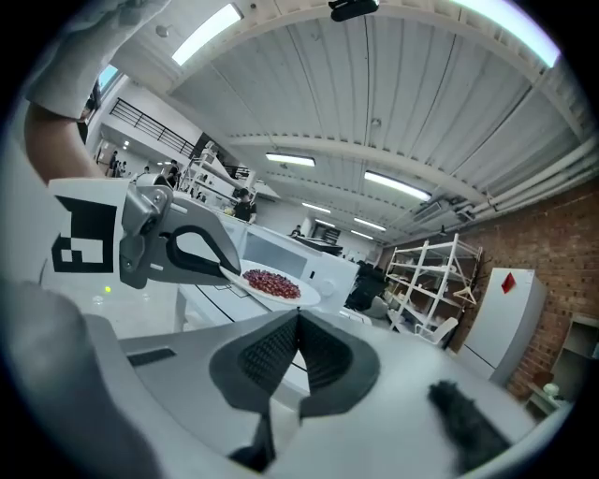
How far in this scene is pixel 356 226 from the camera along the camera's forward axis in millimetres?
4576

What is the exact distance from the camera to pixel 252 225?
514mm

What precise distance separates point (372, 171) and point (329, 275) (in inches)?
97.56

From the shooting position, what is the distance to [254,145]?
9.386 feet

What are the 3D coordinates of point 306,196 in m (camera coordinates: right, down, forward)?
(0.142, -1.379, 4.541)

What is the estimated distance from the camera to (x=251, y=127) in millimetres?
2471

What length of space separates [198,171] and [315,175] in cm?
285.7

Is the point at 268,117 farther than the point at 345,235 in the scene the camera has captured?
No

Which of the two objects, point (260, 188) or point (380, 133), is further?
point (260, 188)

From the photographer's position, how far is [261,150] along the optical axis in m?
3.058

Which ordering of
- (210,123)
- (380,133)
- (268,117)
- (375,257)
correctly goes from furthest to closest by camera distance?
(375,257), (210,123), (268,117), (380,133)

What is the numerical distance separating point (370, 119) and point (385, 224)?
349.9 cm

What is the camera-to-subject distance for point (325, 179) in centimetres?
370.8

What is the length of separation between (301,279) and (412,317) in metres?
3.318

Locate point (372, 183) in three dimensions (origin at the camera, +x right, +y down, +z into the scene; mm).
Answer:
(1633, -1286, 2989)

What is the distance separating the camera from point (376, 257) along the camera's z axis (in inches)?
177.79

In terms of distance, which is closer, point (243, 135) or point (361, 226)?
point (243, 135)

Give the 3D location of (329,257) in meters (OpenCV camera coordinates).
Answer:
(0.071, 0.049, 0.354)

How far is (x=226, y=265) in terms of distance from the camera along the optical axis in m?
0.155

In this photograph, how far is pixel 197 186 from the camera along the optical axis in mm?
2622

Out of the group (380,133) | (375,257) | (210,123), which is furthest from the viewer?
(375,257)

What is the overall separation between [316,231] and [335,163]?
8.697 ft

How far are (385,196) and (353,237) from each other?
1854 mm
